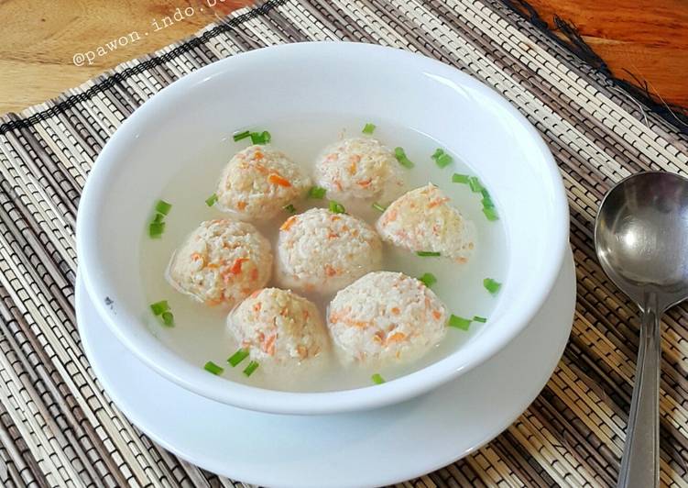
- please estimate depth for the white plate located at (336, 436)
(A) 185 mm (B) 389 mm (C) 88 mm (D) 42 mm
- (B)
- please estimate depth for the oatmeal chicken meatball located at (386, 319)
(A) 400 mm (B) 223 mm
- (A)
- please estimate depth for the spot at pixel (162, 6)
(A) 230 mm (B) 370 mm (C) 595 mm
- (C)
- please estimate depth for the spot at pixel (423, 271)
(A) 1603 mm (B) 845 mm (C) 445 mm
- (C)
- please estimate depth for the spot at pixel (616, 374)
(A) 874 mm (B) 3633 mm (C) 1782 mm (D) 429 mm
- (D)
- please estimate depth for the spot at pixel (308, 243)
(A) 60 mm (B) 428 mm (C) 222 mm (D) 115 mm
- (B)
